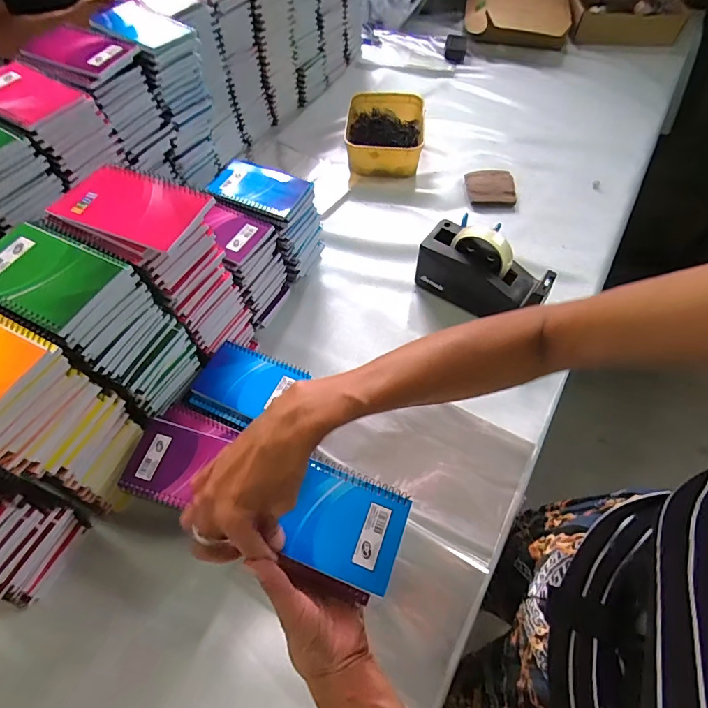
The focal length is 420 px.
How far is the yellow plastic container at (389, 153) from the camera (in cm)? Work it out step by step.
Opposite edges: (384, 92), (384, 178)
Physical size ≈ 18.3 cm
Size in the image = 178 − 92 = 86 px
Depth = focal length × physical size / size in the image = 420 × 18.3 / 86 = 89.4 cm
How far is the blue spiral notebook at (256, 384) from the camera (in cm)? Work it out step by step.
Opposite edges: (189, 402), (311, 377)
Physical size ≈ 15.7 cm
Size in the image = √((311 − 189)² + (402 − 377)²) = 125 px
Depth = focal length × physical size / size in the image = 420 × 15.7 / 125 = 52.8 cm
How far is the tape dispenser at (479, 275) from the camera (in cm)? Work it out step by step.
Opposite edges: (421, 241), (541, 304)
Physical size ≈ 20.7 cm
Size in the image = √((541 − 421)² + (304 − 241)²) = 136 px
Depth = focal length × physical size / size in the image = 420 × 20.7 / 136 = 63.9 cm
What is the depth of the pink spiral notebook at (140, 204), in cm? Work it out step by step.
Opposite edges: (47, 212), (212, 200)
Physical size ≈ 16.8 cm
Size in the image = √((212 − 47)² + (212 − 200)²) = 165 px
Depth = focal length × physical size / size in the image = 420 × 16.8 / 165 = 42.8 cm
